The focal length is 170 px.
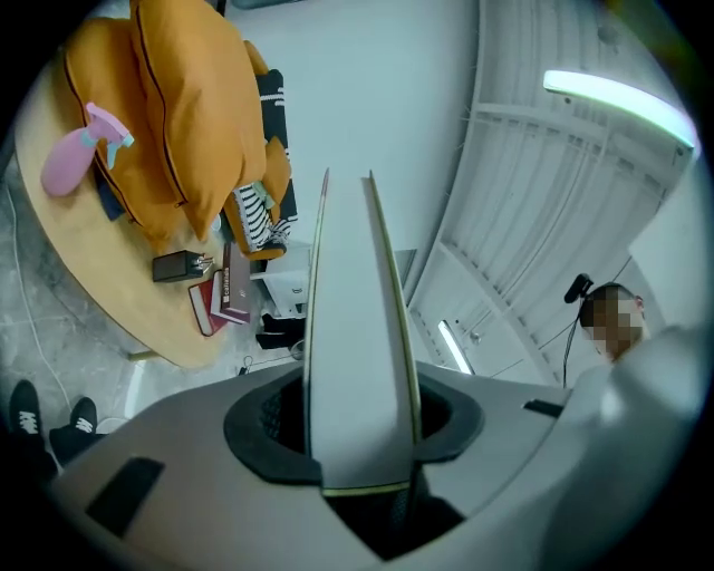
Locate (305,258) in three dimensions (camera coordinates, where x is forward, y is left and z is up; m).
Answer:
(2.037, 0.628, 0.278)

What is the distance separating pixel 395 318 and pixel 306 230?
215.0cm

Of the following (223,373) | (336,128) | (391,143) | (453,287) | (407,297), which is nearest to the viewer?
(223,373)

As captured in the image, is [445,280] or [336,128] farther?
[445,280]

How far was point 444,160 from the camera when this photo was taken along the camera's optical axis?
5.540ft

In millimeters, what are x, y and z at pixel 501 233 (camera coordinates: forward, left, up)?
(1558, -1695, 545)

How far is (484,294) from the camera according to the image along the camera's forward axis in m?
1.69

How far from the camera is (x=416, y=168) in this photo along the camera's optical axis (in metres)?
1.74

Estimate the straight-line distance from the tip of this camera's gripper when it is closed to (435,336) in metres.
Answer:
3.52

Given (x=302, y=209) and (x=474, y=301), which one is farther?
(x=474, y=301)

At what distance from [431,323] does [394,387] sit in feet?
11.57

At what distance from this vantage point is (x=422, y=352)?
3.22 meters

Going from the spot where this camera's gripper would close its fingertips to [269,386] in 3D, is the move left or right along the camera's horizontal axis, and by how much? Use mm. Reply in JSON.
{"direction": "left", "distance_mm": 51}

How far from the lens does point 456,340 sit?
2114 millimetres

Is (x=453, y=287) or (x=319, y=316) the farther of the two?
(x=453, y=287)

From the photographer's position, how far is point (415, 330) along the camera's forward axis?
11.471ft

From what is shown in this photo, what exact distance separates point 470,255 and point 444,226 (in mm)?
553

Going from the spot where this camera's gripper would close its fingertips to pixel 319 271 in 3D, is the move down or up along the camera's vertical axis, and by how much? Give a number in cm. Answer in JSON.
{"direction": "up", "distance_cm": 5.9}

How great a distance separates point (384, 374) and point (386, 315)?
0.105 feet

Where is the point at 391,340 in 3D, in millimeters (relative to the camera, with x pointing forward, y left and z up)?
(86, -19, -32)

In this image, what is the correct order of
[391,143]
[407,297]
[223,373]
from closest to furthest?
[223,373] → [391,143] → [407,297]

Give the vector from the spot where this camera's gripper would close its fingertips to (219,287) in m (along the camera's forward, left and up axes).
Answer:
(0.365, 0.465, 0.031)

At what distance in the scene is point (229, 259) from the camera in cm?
49.5

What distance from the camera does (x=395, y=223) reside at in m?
2.23

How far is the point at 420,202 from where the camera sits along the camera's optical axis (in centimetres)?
207.1

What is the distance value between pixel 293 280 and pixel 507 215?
2586 mm

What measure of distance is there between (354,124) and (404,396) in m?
2.04
